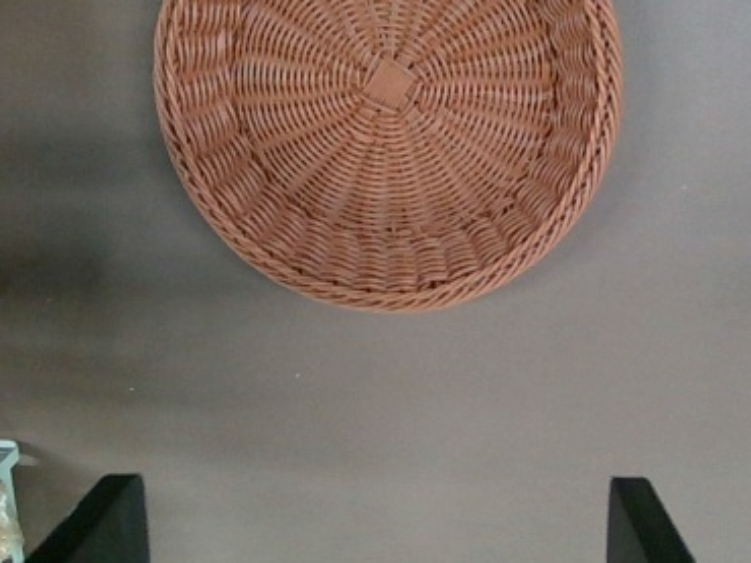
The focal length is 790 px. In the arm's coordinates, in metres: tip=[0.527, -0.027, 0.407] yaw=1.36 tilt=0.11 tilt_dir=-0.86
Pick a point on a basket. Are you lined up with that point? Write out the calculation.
Basket: pixel (388, 47)
Spot straight below the gripper: (460, 166)
Gap right in the image: about -0.047 m
Gap up in the image: about 0.081 m
Image right, in the arm's axes = (cos(yaw), sin(yaw)) = (cos(1.36), sin(1.36)) = (0.209, 0.978)
Image up, in the arm's axes = (-sin(yaw), cos(yaw)) = (-0.978, 0.209)
Move = gap right * image right + gap up * image up = -0.047 * (0.209, 0.978) + 0.081 * (-0.978, 0.209) = (-0.089, -0.029) m
New position = tip + move = (0.527, -0.027) + (-0.089, -0.029) = (0.438, -0.056) m
Length of the move = sqrt((-0.089)^2 + (-0.029)^2) = 0.094 m
Lined up (within 0.02 m)? 0.094 >= 0.02, so no
